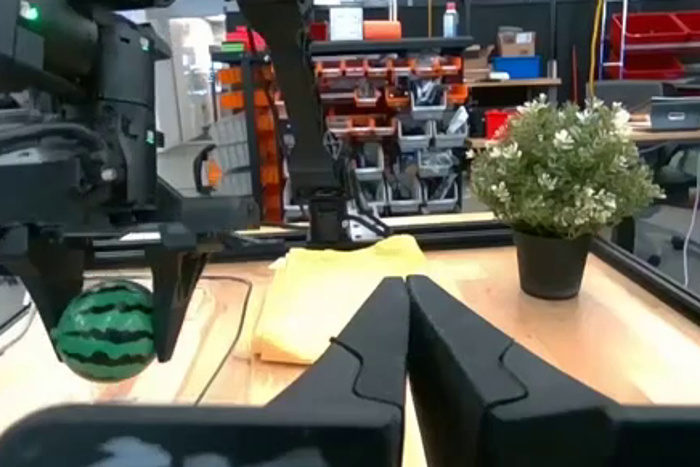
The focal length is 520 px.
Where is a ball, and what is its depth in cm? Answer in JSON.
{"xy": [101, 334], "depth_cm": 29.8}
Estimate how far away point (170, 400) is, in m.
0.427
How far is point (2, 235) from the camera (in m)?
0.307
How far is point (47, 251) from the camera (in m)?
0.317
